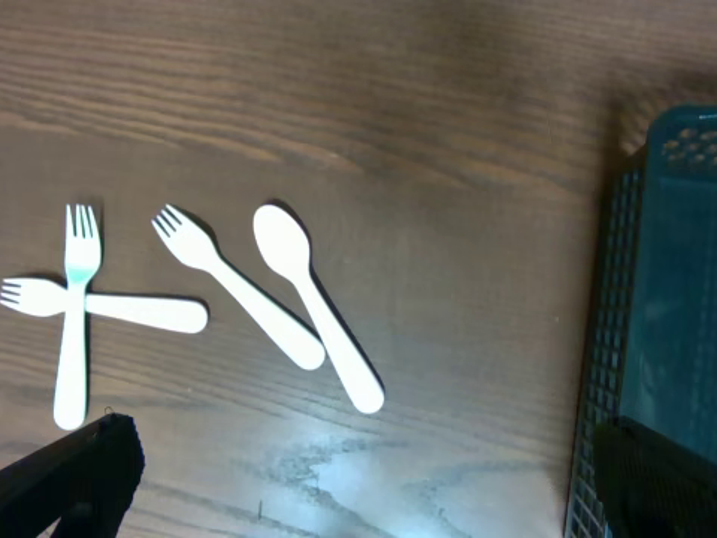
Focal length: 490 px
<question>Moving forward 35cm along where it's aimed, does the hand stay short of the white spoon located at column 281, row 238? Write 1 for yes and 0 for no.</question>
<answer>0</answer>
<question>Report the distance the fork located at column 81, row 254 lies ahead of the fingertips along the gripper's heading. Tell me briefly.</question>
<answer>25.0cm forward.</answer>
<question>How far does the white spoon located at column 281, row 238 sit to either side of the jaws? Tell me briefly.</question>
<answer>It comes to 5.5cm to the left.</answer>
<question>Horizontally speaking, is the fork located at column 81, row 254 right of the tool tip? Write 1 for yes and 0 for no.</question>
<answer>0</answer>
